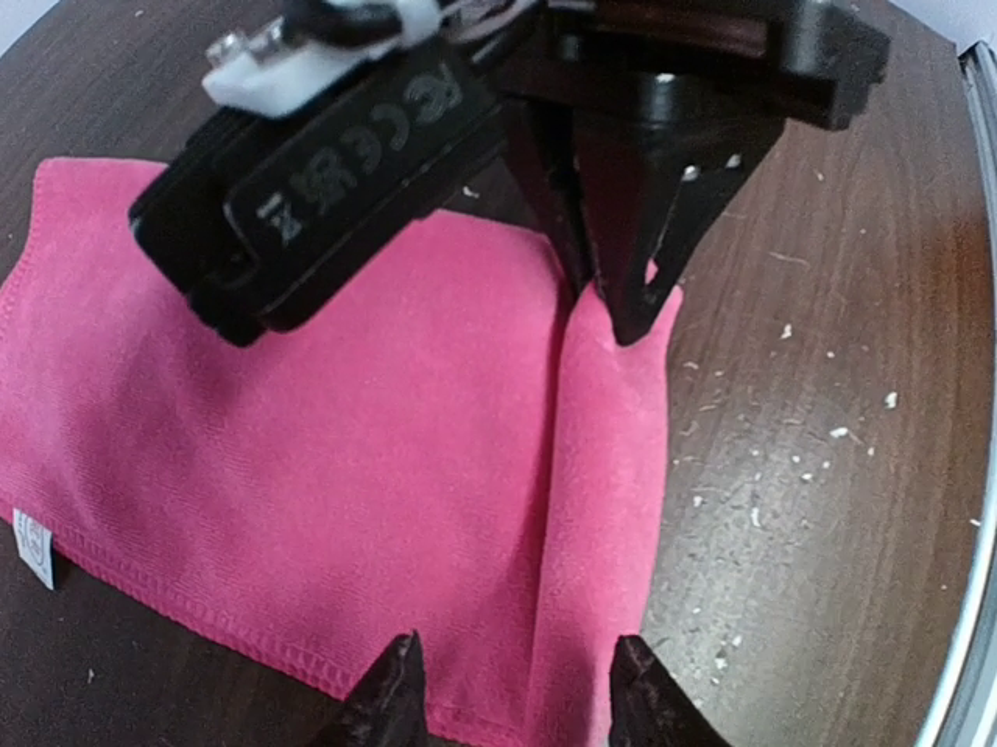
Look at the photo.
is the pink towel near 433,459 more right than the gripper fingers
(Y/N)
N

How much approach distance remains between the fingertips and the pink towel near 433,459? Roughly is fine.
6 centimetres in the pointing direction.

